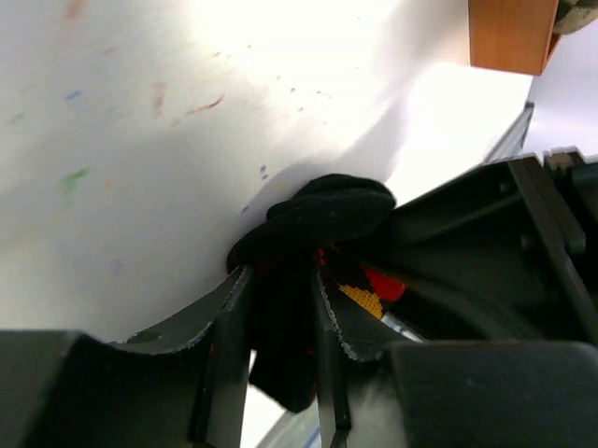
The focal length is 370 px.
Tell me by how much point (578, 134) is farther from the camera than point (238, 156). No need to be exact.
15 in
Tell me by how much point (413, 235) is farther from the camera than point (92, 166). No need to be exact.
2 in
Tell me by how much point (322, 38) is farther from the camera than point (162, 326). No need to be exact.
2 in
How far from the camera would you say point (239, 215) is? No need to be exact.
6 in
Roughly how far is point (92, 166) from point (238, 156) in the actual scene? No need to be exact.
2 in
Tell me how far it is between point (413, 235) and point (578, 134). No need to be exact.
21 in
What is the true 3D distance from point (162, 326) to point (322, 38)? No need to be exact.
5 in
